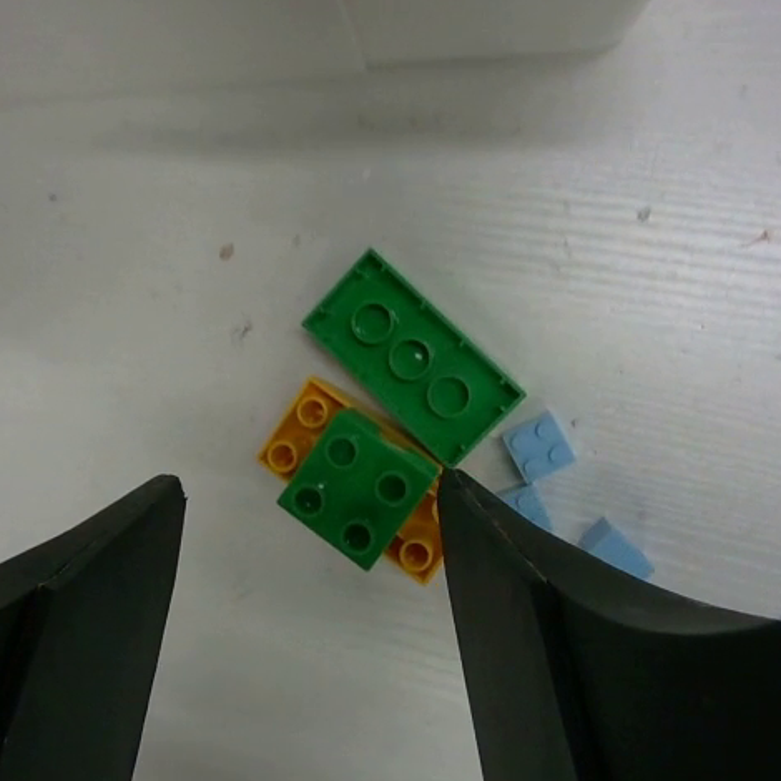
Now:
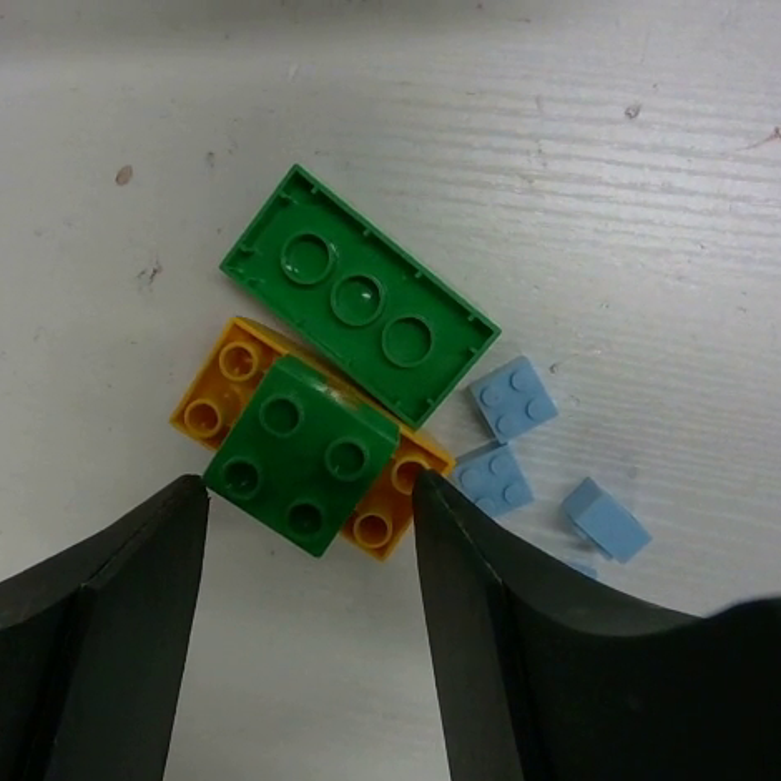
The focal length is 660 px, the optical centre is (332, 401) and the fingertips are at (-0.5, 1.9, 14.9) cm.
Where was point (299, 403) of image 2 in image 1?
[356, 442]
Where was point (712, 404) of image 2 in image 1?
[712, 459]
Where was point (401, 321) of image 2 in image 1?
[444, 379]
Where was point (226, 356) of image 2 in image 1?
[303, 407]
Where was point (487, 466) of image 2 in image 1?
[514, 502]
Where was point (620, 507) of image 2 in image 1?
[632, 546]
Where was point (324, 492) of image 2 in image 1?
[373, 516]
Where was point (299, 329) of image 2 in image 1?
[361, 382]
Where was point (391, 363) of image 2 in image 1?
[434, 413]
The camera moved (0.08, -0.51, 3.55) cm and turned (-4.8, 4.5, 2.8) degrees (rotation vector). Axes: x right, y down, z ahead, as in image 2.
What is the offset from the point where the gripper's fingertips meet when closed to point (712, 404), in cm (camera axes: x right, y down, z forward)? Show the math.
Same point in image 1: (712, 459)
Lens distortion: small
With the camera's turn undone = (712, 459) rotated by (4.8, -4.5, -2.8) degrees = (646, 386)
Shift in x = 646 - 712 = -66 px
Pixels from centre = 646 - 332 = 314 px
Depth = (focal length × move right - pixels from centre × move ahead) / shift = (660 × 0.08 - 314 × 3.55) / (-66) = (52.8 - 1114.7) / (-66) = -1061.9 / (-66) = 16.1 cm
Right of the camera = (x - centre x) × depth / focal length = (712 - 332) × 16.1 / 660 = 9.3 cm
Down from the camera = (y - centre y) × depth / focal length = (404 - 401) × 16.1 / 660 = 0.1 cm
Offset = (right, down, depth) - fingertips = (9.3, 0.1, 16.1) - (-0.5, 1.9, 14.9) = (9.8, -1.8, 1.2) cm
Would the fingertips close on that exact spot? no
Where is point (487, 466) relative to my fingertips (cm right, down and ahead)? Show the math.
Same point in image 1: (514, 502)
Lens distortion: small
With the camera's turn undone = (514, 502) rotated by (4.8, -4.5, -2.8) degrees = (461, 437)
Shift in y = 437 - 466 = -29 px
Pixels from centre = 437 - 401 = 36 px
Depth = (focal length × move down - pixels from centre × move ahead) / shift = (660 × (-0.51) - 36 × 3.55) / (-29) = (-336.6 - 127.8) / (-29) = -464.4 / (-29) = 16.0 cm
Right of the camera = (x - centre x) × depth / focal length = (487 - 332) × 16.0 / 660 = 3.8 cm
Down from the camera = (y - centre y) × depth / focal length = (466 - 401) × 16.0 / 660 = 1.6 cm
Offset = (right, down, depth) - fingertips = (3.8, 1.6, 16.0) - (-0.5, 1.9, 14.9) = (4.3, -0.3, 1.1) cm
Would the fingertips close on that exact spot? maybe
